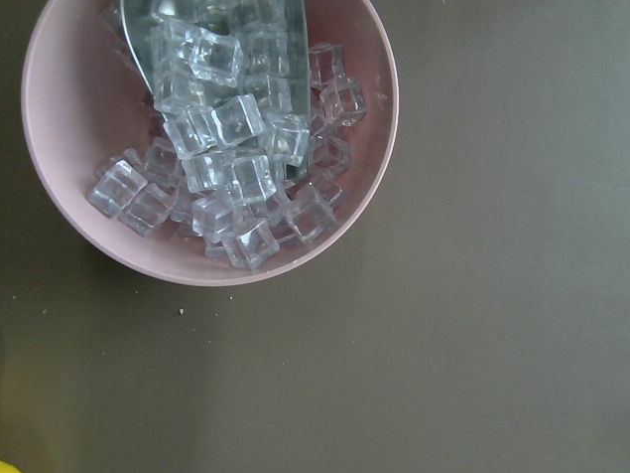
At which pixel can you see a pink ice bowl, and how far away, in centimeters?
(x=68, y=188), 25 centimetres
